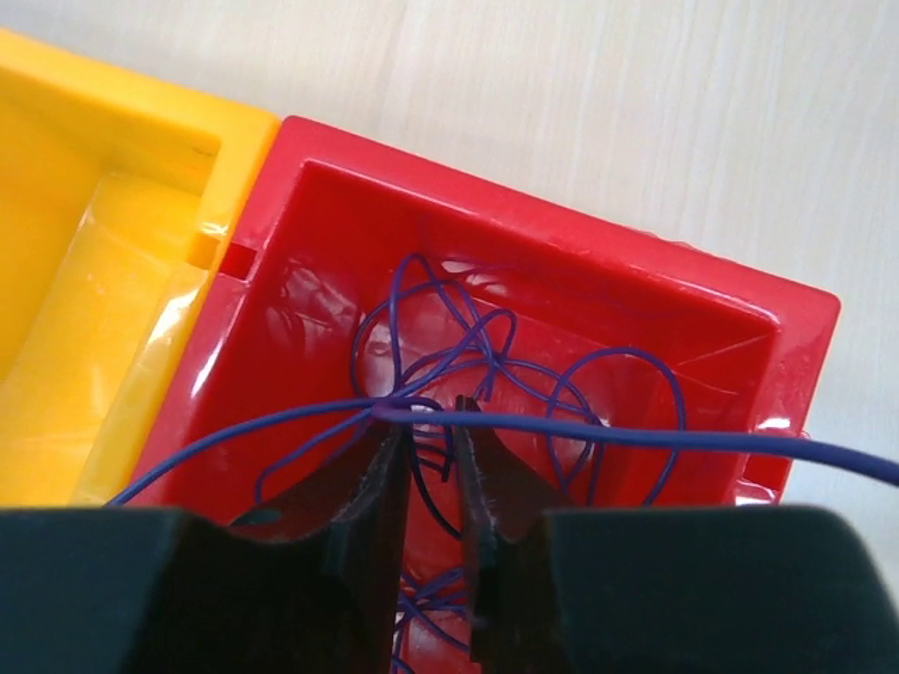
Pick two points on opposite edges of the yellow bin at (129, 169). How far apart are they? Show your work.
Physical size: about 9.3 cm
Edge pixels: (139, 76), (139, 455)
Size in pixels = 455 - 76 = 379 px
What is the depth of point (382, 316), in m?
0.190
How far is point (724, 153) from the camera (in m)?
0.189
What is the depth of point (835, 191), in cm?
18.2
